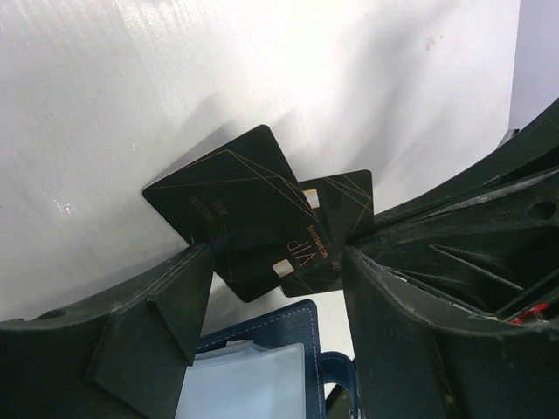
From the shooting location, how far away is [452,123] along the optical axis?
0.347m

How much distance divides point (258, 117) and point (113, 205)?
7.5 centimetres

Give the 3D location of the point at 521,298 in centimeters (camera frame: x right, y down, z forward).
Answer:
(11.3, 4.1, 16.1)

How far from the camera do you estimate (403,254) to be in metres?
0.164

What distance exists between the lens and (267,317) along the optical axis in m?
0.155

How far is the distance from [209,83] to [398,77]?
0.165 m

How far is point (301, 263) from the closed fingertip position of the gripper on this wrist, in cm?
2.5

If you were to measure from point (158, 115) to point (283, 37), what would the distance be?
0.246ft

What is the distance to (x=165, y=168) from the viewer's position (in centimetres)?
13.2

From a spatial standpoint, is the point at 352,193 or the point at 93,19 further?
the point at 352,193

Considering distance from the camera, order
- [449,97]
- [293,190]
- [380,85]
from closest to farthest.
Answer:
[293,190] → [380,85] → [449,97]

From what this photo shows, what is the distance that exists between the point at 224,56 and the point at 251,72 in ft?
0.052

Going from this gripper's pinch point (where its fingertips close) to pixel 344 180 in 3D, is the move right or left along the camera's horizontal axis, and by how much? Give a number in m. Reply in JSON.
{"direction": "right", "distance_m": 0.030}

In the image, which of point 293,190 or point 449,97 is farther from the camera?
point 449,97

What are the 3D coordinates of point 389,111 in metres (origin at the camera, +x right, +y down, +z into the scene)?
(0.078, -0.074, 0.248)

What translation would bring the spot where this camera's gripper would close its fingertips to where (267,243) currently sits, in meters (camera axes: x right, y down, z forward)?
(-0.002, -0.002, 0.006)

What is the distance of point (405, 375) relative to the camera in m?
0.070

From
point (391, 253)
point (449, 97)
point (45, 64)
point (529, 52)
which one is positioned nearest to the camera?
point (45, 64)

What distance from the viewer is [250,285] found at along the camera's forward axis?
171 mm

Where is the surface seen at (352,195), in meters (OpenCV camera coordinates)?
(0.030, -0.007, 0.149)

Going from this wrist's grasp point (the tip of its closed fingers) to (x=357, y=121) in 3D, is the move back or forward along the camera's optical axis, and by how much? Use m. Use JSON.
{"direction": "forward", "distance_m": 0.071}

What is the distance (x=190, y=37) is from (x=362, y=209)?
100mm

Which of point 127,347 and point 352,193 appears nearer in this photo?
point 127,347

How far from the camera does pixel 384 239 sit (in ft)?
0.526

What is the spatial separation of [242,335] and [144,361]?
70mm

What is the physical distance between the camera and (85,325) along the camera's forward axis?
6.2 cm

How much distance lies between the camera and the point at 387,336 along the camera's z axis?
0.270 feet
